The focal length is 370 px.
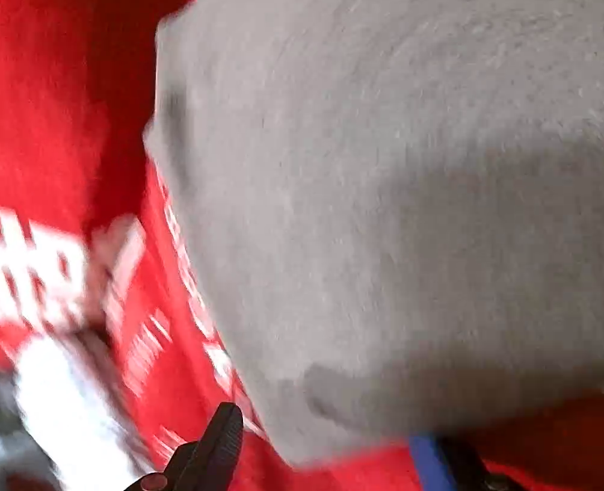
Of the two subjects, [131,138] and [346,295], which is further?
[131,138]

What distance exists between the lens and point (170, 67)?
19.6 cm

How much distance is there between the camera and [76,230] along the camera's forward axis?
40.8 cm

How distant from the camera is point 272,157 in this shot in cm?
13.2

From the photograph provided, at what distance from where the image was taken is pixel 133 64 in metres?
0.267

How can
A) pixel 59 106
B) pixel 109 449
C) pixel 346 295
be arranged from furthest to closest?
pixel 109 449
pixel 59 106
pixel 346 295

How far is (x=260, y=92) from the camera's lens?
0.441 feet

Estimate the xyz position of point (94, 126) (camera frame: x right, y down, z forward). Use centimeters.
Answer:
(-19.1, -11.9, 29.6)

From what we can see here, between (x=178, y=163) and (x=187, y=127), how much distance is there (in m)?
0.020

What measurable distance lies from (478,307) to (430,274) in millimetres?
15

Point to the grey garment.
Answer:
(483, 165)

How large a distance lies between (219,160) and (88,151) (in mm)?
240

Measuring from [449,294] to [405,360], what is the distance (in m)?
0.024

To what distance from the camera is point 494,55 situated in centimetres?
6.8

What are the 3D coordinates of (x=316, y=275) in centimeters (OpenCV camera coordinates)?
(0.5, 1.0, 12.2)

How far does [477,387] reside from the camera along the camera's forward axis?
0.082 meters

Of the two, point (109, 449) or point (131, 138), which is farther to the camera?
point (109, 449)

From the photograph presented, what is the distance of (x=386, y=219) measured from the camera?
0.322 ft
